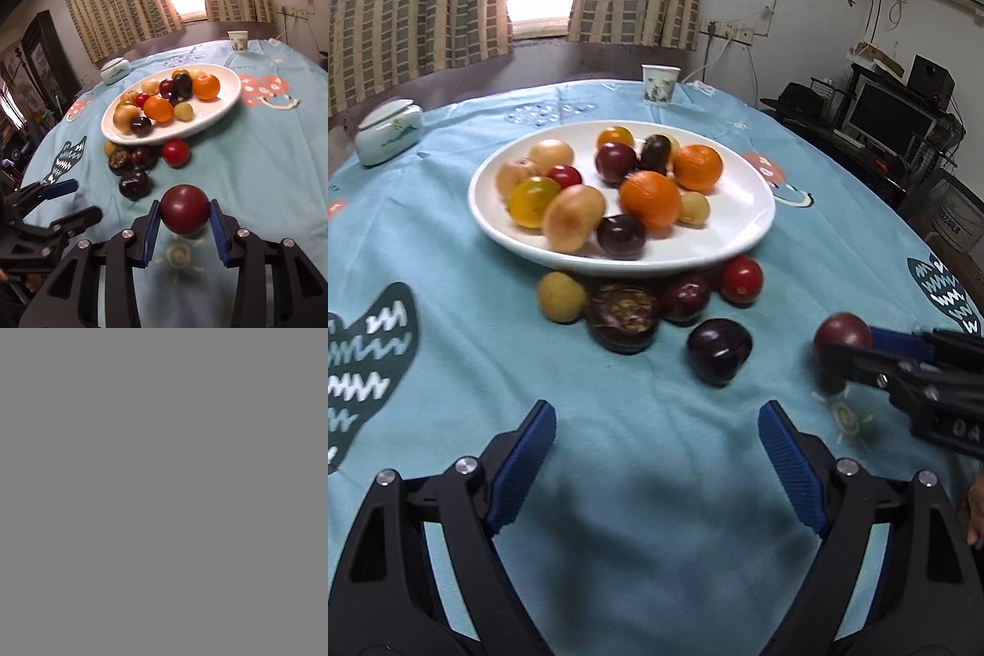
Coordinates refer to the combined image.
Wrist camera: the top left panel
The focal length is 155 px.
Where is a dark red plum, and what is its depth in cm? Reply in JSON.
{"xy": [185, 213], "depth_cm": 9.8}
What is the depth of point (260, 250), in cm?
6.1
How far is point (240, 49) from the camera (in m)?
0.401
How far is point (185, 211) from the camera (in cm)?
9.8
